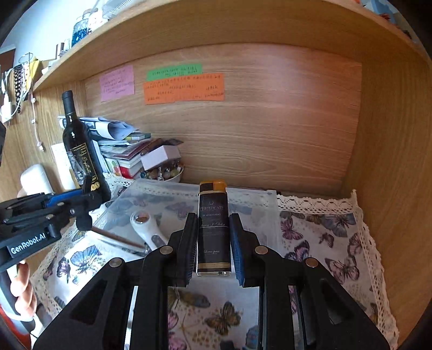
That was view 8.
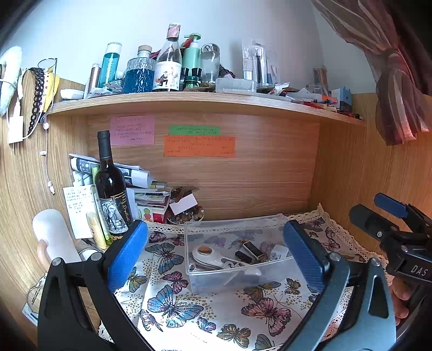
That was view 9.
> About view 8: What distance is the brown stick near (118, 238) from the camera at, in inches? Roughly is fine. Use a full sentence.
Seen from the camera, the brown stick near (118, 238) lies at a depth of 8 inches.
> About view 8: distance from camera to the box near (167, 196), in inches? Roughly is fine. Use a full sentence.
The camera is separated from the box near (167, 196) by 14 inches.
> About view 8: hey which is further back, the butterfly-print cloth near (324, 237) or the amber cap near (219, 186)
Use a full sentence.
Of the butterfly-print cloth near (324, 237) and the amber cap near (219, 186), the one with the larger depth is the butterfly-print cloth.
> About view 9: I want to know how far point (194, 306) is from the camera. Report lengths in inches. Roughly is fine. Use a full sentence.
Point (194, 306) sits 9 inches from the camera.
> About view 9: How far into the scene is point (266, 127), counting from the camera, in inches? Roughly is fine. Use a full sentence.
Looking through the camera, point (266, 127) is about 19 inches away.
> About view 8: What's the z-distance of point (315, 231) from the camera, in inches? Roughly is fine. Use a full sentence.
The depth of point (315, 231) is 10 inches.
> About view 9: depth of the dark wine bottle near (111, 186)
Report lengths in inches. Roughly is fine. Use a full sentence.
Relative to the camera, the dark wine bottle near (111, 186) sits at a depth of 11 inches.
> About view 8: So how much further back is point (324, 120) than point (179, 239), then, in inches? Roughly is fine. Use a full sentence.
Point (324, 120) is farther from the camera than point (179, 239) by 7 inches.
